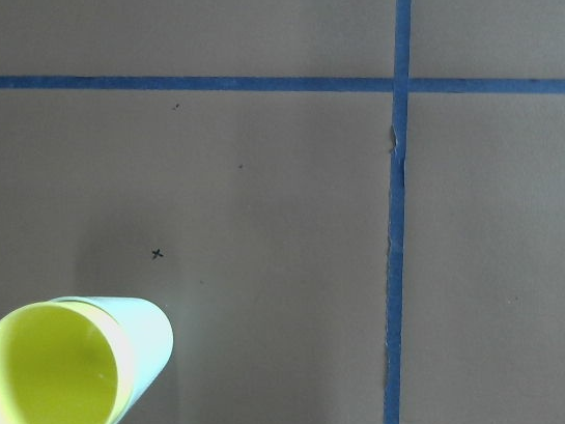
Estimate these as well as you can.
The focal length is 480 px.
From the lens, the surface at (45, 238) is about 352 mm away.
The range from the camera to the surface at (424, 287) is 316 mm.
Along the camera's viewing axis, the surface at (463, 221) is 315 mm out.
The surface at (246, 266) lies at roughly 332 mm from the camera.
